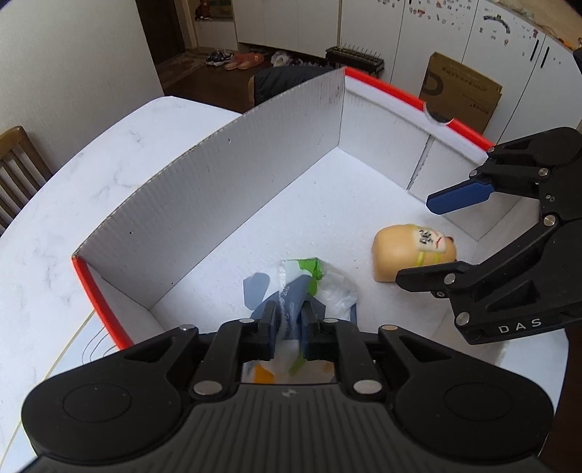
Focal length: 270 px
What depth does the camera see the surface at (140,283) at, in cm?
Maybe 18.8 centimeters.

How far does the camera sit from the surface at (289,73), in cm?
36.9 centimeters, roughly.

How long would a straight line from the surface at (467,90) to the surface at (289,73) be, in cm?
I'd say 130.7 centimeters.

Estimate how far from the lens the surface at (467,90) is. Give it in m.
That's 1.058 meters.

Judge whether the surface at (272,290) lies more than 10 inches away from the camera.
No.

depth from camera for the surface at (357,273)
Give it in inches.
9.1 inches.

